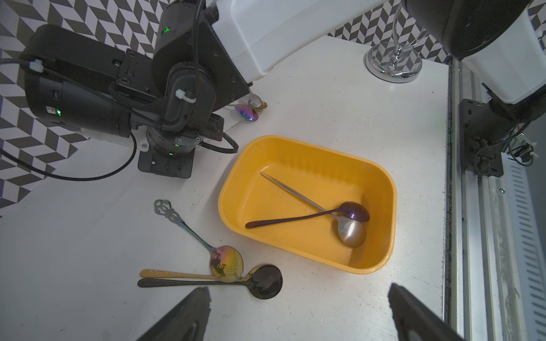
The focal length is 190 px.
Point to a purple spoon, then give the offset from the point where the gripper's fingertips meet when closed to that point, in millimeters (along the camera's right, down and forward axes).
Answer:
(307, 216), offset (32, 3, 225)

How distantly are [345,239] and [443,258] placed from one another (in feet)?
0.510

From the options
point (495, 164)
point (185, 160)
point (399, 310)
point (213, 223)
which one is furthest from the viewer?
point (495, 164)

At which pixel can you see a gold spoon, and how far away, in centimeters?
[177,274], 28.3 centimeters

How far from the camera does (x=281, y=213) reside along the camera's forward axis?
326mm

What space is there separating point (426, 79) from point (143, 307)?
0.732 metres

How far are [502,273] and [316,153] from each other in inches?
12.84

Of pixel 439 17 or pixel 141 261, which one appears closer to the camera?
pixel 439 17

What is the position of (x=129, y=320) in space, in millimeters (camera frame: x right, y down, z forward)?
(-217, 175, 259)

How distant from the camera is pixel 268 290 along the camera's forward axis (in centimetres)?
26.2

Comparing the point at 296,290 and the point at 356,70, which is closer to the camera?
the point at 296,290

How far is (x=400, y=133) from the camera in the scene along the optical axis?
0.412m

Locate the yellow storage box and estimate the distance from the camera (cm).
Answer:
(236,189), 31.0 cm

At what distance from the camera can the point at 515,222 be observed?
12.62 inches

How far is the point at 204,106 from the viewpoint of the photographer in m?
0.173

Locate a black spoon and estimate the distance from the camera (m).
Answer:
(266,284), 0.264 m

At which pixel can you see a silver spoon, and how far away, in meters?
[350,232], 0.295 meters

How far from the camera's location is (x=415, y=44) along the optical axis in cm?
53.8

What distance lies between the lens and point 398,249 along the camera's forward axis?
303 mm

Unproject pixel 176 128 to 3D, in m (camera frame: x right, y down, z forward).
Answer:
(-0.106, -0.048, 0.180)

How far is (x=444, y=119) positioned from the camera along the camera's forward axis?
430mm

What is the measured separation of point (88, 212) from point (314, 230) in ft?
1.281

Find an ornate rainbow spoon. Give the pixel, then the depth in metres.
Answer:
(226, 263), 0.273 metres
